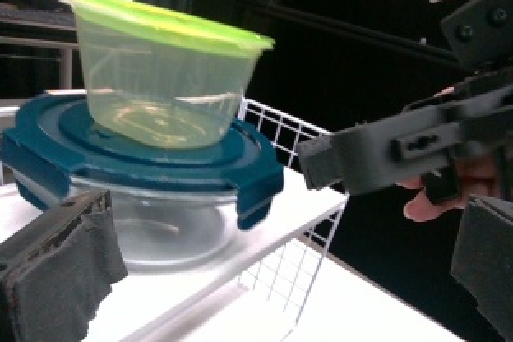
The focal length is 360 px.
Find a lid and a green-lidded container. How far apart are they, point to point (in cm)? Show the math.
Lid: pixel (58, 148), depth: about 16.3 cm
Green-lidded container: pixel (170, 61), depth: about 15.9 cm
Gap across the image: about 6.5 cm
Depth gap = 16.3 - 15.9 = 0.4 cm
Total distance = sqrt(gap across the image^2 + depth gap^2) = sqrt(6.5^2 + 0.4^2) = 6.5 cm
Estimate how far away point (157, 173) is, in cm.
16.5
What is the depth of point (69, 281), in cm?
7.6
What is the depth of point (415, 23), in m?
1.061
